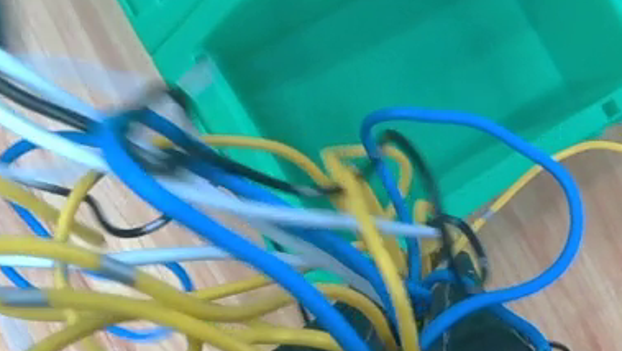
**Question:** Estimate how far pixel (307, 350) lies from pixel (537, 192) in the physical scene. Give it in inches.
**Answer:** About 10.8 in.

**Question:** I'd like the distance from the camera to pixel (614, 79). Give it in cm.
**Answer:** About 28.8 cm.

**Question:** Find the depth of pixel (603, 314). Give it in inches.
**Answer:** About 13.2 in.

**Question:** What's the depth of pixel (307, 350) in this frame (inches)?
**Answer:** About 3.6 in.

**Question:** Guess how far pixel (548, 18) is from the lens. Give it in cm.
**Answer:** About 32.7 cm.

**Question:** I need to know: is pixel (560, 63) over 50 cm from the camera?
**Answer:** No.

